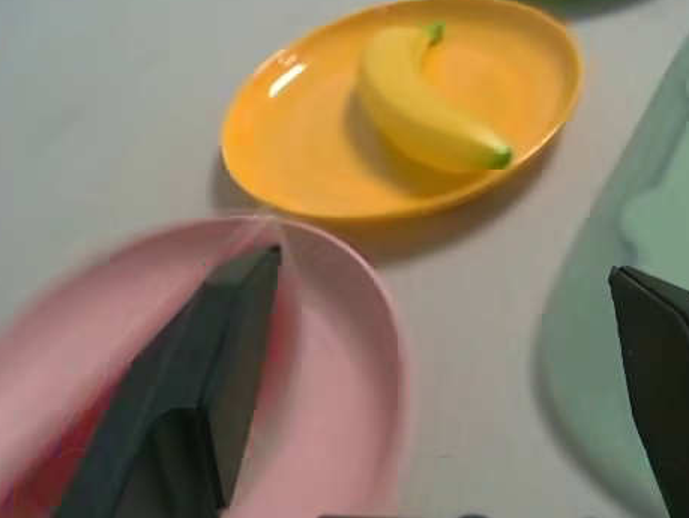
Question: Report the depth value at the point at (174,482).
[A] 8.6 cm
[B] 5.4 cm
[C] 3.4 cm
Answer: [A] 8.6 cm

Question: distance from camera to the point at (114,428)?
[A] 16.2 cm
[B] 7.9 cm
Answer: [B] 7.9 cm

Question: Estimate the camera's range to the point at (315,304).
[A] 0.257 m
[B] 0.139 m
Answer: [A] 0.257 m

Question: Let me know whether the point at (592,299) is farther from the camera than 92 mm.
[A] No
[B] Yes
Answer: [B] Yes

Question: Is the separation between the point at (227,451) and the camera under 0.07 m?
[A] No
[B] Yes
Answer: [A] No

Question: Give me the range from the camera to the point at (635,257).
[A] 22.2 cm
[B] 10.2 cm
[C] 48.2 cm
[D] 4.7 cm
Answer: [A] 22.2 cm

